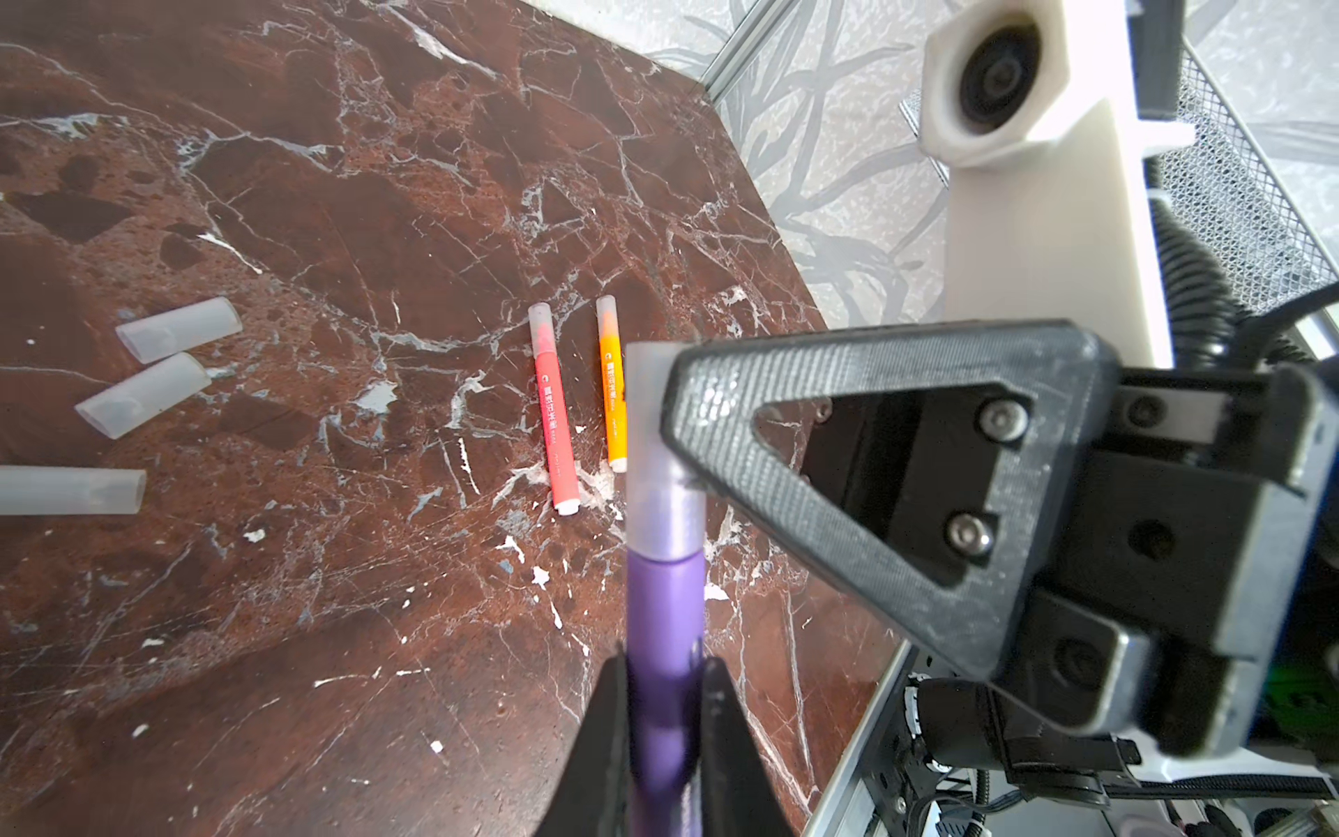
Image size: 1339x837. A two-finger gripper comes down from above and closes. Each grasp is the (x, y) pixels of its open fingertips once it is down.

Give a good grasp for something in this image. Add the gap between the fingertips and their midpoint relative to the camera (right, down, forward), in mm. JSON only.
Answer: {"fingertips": [[522, 405], [570, 408]], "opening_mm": 34, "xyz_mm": [-78, -6, 306]}

